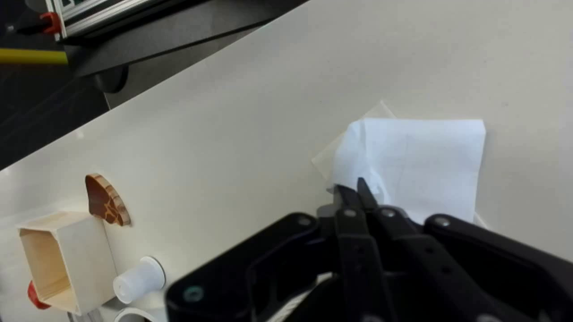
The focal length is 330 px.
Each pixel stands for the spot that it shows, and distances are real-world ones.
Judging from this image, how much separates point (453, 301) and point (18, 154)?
337.4 centimetres

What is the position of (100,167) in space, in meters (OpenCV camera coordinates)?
(-0.266, 0.008, 0.465)

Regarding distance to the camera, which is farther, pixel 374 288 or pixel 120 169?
pixel 120 169

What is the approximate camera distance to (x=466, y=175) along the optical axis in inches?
9.01

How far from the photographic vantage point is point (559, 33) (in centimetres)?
19.2

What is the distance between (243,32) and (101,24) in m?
0.244

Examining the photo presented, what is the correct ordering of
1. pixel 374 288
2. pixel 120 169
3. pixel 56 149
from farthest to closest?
pixel 56 149, pixel 120 169, pixel 374 288

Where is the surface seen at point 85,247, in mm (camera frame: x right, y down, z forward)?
(-292, 122, 473)

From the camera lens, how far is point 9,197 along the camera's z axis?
2.126 feet

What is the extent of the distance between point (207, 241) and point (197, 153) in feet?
0.351

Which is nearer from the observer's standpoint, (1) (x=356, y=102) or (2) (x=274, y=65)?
(1) (x=356, y=102)

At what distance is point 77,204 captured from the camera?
520mm

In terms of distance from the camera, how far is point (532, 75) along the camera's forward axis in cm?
20.2

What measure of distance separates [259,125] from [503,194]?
202mm

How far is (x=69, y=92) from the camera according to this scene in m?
2.123

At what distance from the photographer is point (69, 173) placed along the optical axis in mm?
512

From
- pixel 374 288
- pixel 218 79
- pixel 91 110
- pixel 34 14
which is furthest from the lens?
pixel 91 110

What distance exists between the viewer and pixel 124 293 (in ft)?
1.351

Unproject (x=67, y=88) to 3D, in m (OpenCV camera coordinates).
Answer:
(-1.427, -0.479, 2.122)

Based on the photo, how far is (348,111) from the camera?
264 mm

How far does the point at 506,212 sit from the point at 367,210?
14.9 cm

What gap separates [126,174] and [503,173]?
0.420m

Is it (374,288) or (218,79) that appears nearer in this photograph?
(374,288)
